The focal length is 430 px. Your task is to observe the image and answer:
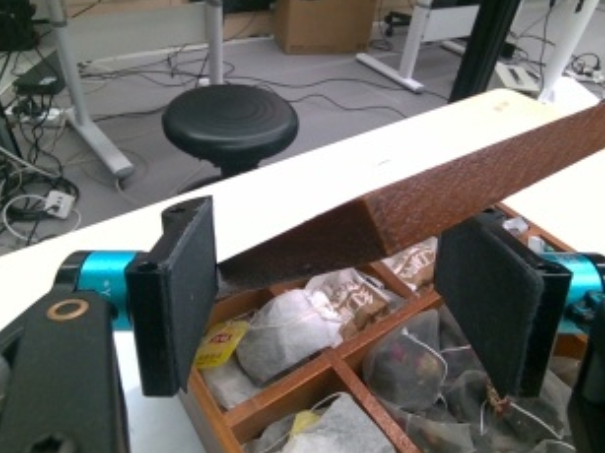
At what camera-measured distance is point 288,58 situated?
2.47 meters

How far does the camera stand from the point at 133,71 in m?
2.16

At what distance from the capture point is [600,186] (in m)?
0.46

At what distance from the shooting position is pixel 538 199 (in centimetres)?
43.0

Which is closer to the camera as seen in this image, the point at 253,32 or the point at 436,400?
the point at 436,400

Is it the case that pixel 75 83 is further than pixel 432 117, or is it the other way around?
pixel 75 83

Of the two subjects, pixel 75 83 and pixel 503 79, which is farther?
pixel 503 79

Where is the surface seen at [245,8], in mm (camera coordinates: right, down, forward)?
(-341, -1294, 2517)

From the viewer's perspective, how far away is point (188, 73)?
2201mm

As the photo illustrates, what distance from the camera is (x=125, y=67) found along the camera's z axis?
2.19m

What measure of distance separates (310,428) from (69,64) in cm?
160.6

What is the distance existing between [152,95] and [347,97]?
943 mm

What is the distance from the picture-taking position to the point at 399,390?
0.21m

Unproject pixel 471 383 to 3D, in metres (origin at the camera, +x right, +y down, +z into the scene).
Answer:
(0.087, 0.081, 0.223)

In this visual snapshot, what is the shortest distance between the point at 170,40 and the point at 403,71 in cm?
122.4

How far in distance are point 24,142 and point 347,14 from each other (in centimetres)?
181.8

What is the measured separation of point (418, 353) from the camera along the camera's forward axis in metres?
0.22
